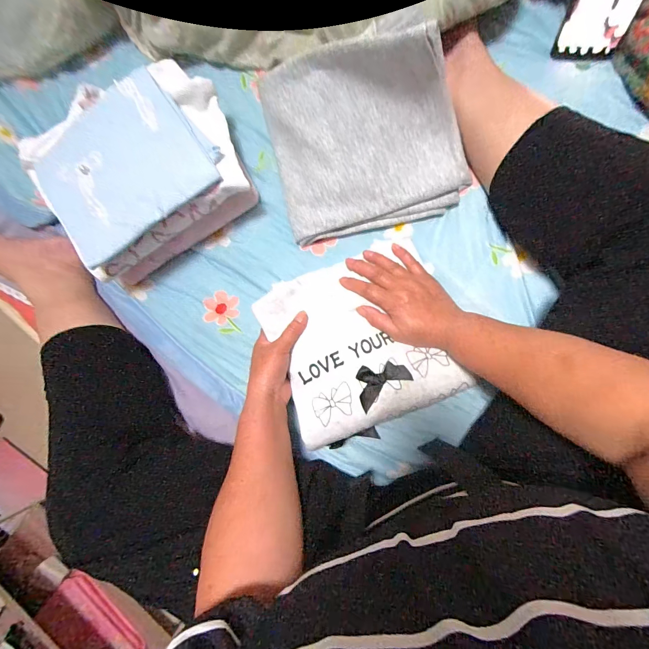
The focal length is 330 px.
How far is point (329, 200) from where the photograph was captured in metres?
0.449

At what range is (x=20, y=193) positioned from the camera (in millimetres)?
544

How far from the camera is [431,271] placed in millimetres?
453

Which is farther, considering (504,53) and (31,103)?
(31,103)

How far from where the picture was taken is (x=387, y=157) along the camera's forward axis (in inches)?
17.17

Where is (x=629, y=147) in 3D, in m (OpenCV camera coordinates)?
(0.319, -0.185, 0.346)

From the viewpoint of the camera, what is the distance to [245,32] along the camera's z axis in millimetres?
478

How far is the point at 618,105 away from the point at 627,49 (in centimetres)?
6.5

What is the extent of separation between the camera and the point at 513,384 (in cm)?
33.1

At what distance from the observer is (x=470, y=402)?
1.454ft

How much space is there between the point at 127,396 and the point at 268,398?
0.276 metres

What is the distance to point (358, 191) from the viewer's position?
1.441 feet

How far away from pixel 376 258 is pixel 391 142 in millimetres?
152

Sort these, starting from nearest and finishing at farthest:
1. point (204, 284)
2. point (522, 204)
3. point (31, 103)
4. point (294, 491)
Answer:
point (294, 491) → point (522, 204) → point (204, 284) → point (31, 103)

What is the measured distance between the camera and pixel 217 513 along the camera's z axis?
34.1 centimetres

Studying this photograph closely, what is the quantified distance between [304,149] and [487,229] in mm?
266

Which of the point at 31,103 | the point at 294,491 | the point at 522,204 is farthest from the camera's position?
the point at 31,103

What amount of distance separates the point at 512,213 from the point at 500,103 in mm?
132

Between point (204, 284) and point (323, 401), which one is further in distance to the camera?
point (204, 284)

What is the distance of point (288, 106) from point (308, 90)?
0.032 m

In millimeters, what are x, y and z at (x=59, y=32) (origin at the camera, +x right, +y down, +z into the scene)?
(-397, -437, 496)

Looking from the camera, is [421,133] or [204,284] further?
[204,284]

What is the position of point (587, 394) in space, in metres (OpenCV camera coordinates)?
(0.211, 0.056, 0.266)
